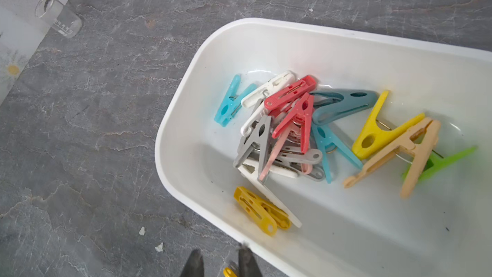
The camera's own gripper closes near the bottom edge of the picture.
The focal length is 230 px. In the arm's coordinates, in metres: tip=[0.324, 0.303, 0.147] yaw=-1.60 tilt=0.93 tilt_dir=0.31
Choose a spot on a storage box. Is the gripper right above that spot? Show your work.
Storage box: pixel (166, 145)
Spot straight below the gripper: (258, 253)
Gap right in the picture ≈ -0.080 m
Gap up in the picture ≈ 0.081 m
Picture right, in the arm's axes = (cos(yaw), sin(yaw)) = (cos(-1.60), sin(-1.60)) = (-0.029, -1.000)
Picture up, in the arm's axes = (-sin(yaw), cos(yaw)) = (1.000, -0.029)
Move = gap right × picture right + gap up × picture up = -0.080 × (-0.029, -1.000) + 0.081 × (1.000, -0.029) = (0.083, 0.078) m
Target = tip + move = (0.324, 0.303) + (0.083, 0.078) = (0.407, 0.381) m
Length of the move = √(0.083² + 0.078²) = 0.114 m
Lined up (within 0.02 m)? 0.114 ≥ 0.02, so no
